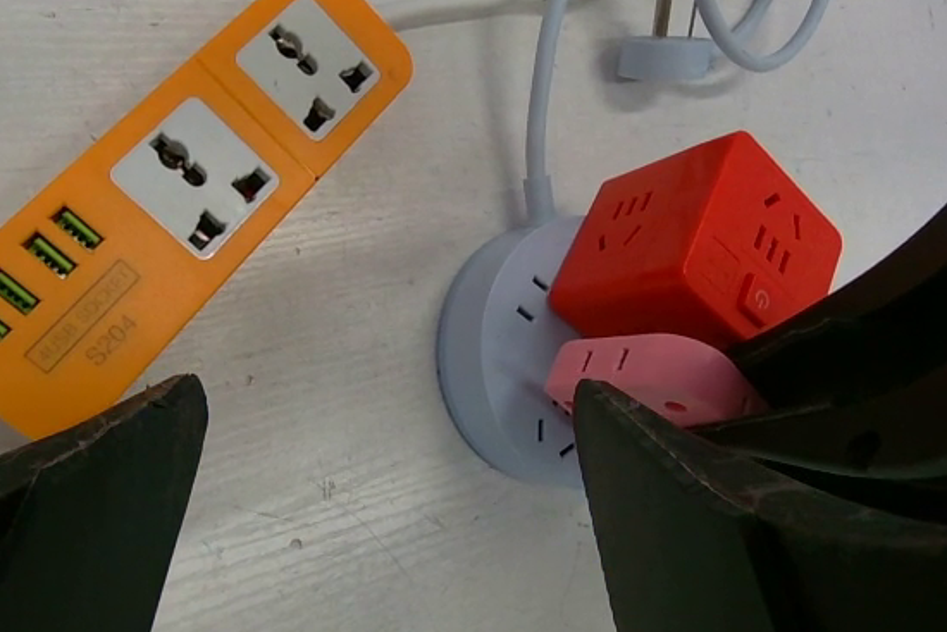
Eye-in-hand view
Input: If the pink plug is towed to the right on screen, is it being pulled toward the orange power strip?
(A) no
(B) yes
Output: A
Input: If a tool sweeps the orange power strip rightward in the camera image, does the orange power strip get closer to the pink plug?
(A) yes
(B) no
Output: A
